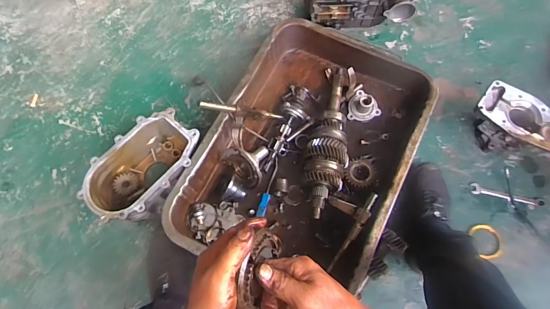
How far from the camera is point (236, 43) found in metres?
1.01

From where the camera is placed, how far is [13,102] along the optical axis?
942 millimetres

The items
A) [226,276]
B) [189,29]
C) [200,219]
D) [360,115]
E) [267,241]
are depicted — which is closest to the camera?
[226,276]

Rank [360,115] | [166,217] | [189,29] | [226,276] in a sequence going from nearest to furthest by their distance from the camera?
[226,276] < [166,217] < [360,115] < [189,29]

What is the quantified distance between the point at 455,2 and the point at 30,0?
1286 millimetres

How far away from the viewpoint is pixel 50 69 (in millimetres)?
984

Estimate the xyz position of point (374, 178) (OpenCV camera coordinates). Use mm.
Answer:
(237, 58, 831)

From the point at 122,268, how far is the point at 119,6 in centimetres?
78.6

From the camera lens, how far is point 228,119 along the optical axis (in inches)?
32.83

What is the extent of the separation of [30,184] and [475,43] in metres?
1.26

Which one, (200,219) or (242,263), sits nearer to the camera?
(242,263)

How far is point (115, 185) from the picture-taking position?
0.81 metres

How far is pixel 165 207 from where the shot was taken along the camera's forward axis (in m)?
0.75

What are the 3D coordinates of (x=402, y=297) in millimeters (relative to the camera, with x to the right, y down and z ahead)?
(279, 314, 760)

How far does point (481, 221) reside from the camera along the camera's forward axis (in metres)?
0.82

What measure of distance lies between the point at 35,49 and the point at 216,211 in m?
0.73

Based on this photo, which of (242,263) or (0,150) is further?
(0,150)

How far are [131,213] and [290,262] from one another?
48.0 cm

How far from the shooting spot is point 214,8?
1.05 metres

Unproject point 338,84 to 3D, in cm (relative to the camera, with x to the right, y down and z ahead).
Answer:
(16.8, -18.5, 92.1)

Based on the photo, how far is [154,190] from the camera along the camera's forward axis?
742 millimetres

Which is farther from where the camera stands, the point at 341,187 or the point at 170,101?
the point at 170,101

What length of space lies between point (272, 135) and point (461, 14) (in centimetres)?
68.6
